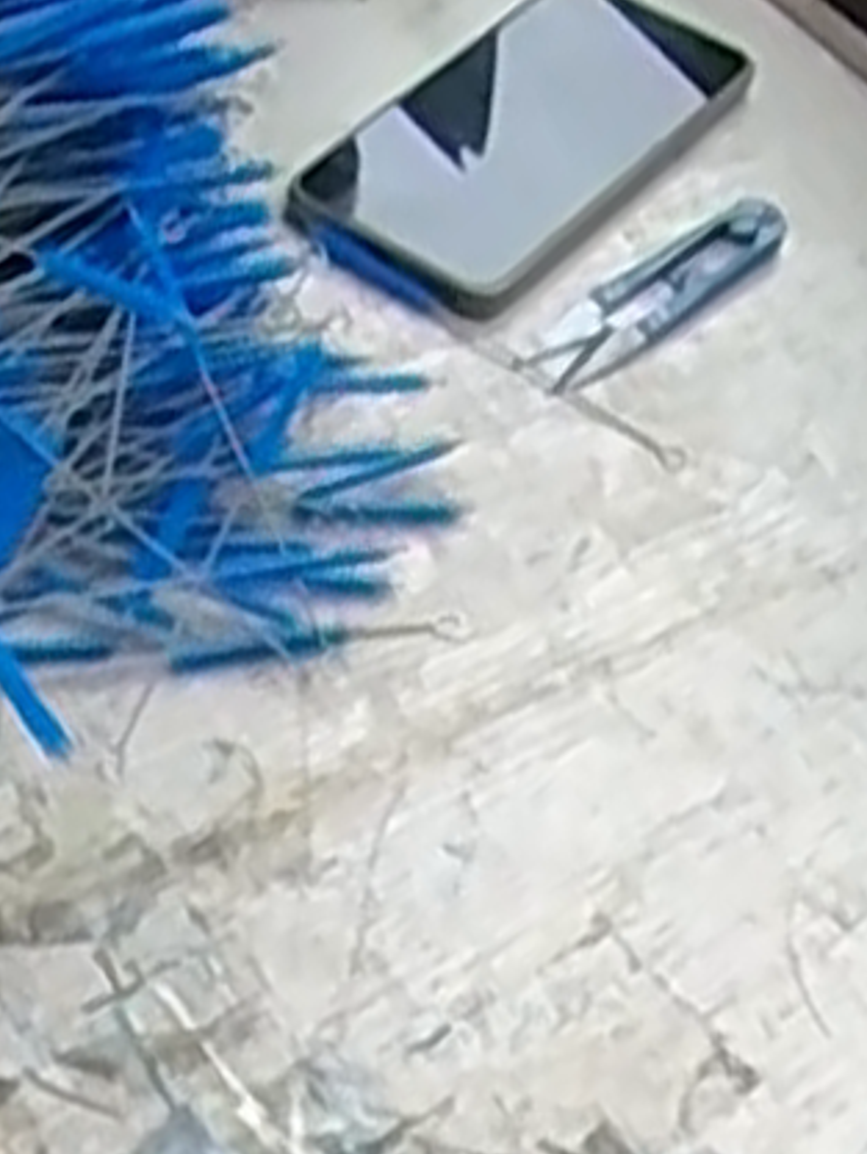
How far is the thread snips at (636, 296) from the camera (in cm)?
60.1
